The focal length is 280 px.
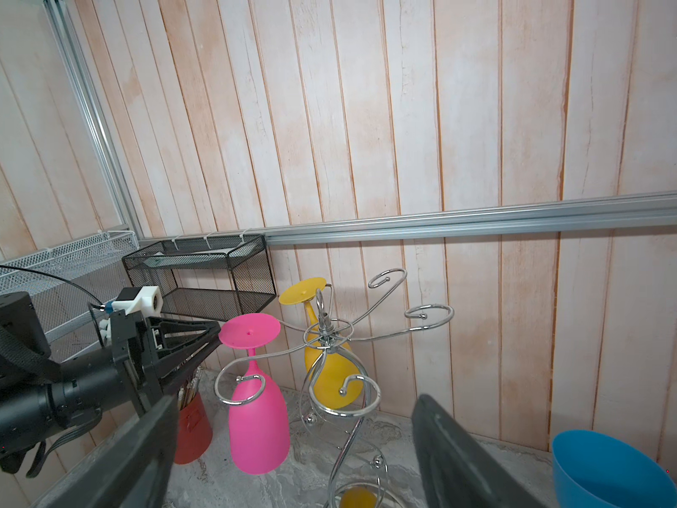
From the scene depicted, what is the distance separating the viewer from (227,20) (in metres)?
0.494

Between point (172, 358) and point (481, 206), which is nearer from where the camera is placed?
point (172, 358)

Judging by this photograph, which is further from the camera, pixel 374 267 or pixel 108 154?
pixel 108 154

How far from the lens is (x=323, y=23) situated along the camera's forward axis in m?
0.452

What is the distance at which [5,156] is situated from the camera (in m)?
0.492

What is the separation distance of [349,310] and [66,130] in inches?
30.89

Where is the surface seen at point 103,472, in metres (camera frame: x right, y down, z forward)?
(-0.053, 0.047, 0.057)

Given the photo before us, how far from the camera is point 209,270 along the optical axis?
2.316 feet

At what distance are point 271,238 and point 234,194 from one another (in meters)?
0.145

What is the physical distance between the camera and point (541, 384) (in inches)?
20.34

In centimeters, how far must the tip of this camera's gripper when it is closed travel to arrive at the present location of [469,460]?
5.1

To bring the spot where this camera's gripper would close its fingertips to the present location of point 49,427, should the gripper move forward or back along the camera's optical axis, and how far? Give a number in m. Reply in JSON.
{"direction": "forward", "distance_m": 0.118}

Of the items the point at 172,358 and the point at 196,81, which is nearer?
the point at 172,358

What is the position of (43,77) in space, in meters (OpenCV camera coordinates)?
(-0.681, -0.386, 0.551)

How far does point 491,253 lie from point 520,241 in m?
0.038

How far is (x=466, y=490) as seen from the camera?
7.3cm

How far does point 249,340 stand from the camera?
0.324 meters

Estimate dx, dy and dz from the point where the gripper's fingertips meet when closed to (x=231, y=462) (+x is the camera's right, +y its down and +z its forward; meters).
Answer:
(-0.194, 0.334, 0.441)

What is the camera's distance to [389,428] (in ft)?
1.901

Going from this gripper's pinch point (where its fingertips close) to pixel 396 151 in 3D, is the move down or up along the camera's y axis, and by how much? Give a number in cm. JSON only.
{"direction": "up", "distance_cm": 20.5}

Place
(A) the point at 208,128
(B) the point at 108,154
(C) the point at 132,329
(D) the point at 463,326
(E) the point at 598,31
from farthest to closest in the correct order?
(B) the point at 108,154 → (A) the point at 208,128 → (D) the point at 463,326 → (E) the point at 598,31 → (C) the point at 132,329

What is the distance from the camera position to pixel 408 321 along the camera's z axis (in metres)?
0.564

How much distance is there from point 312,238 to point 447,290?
249mm

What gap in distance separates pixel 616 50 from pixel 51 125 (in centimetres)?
99.9

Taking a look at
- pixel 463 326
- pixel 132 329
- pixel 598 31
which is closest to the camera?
pixel 132 329

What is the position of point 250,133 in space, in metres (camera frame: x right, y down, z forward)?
(-0.181, -0.229, 0.550)

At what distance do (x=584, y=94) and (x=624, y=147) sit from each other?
0.075m
